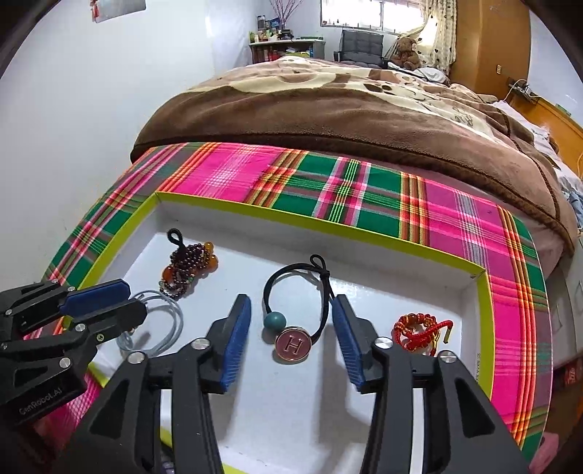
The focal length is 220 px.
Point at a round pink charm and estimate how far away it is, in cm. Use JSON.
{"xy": [293, 344], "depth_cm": 11.6}
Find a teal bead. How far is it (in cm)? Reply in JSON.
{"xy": [275, 321], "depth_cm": 12.3}
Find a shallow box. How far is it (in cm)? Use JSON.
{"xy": [376, 248], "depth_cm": 13.7}
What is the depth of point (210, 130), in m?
0.541
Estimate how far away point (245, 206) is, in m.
0.158
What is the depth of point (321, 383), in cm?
10.9
